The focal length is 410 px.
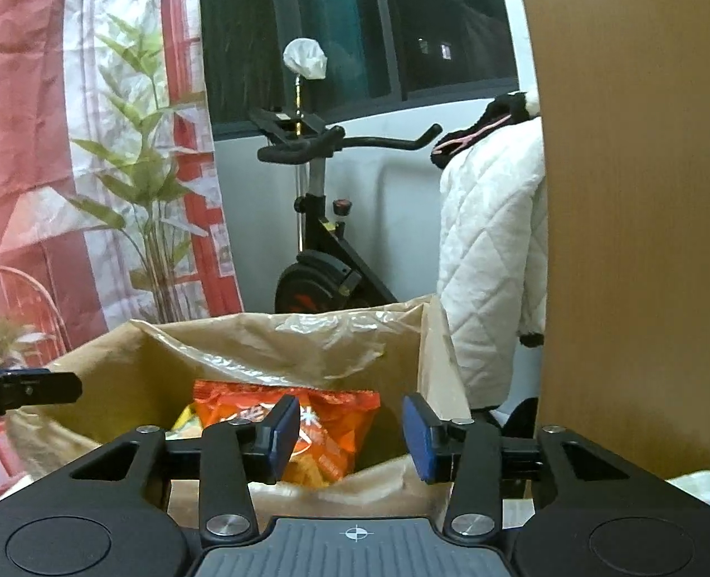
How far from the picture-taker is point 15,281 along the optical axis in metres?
0.746

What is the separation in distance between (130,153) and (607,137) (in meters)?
1.020

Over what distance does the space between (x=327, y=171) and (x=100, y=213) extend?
37.61 inches

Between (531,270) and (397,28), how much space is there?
1.195m

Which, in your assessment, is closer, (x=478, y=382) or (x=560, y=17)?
(x=560, y=17)

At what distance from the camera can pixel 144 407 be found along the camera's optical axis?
0.362 meters

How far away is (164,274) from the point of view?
3.389ft

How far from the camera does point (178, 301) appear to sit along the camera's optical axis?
1.071 meters

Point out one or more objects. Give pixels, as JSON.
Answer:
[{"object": "orange snack bag", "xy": [338, 429]}]

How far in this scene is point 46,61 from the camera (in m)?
0.695

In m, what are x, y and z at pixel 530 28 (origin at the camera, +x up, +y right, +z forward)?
(0.308, 0.205, 0.390)

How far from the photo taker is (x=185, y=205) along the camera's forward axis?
104.9cm

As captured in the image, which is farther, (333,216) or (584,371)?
(333,216)

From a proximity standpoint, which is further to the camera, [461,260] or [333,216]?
[333,216]

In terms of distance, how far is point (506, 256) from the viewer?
2.131 ft

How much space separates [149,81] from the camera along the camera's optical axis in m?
0.906

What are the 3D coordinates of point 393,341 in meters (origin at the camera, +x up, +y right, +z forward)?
(-0.043, 0.031, 0.335)

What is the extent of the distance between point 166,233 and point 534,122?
0.908 meters
